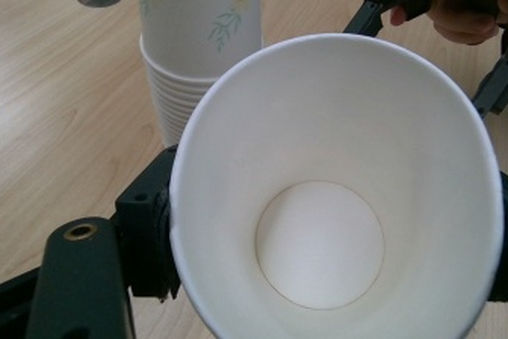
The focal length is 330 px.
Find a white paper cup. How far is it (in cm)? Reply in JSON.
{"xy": [198, 9], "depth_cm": 15.2}
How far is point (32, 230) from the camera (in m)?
0.218
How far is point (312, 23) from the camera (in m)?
0.401
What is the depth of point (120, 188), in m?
0.244
